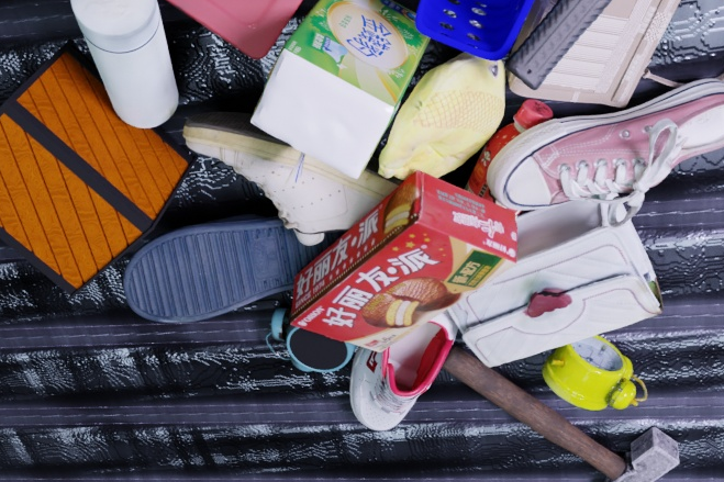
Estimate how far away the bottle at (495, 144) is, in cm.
98.0
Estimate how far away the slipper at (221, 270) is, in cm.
108.4
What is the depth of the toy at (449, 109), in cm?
91.3
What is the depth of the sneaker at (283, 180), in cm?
100.3
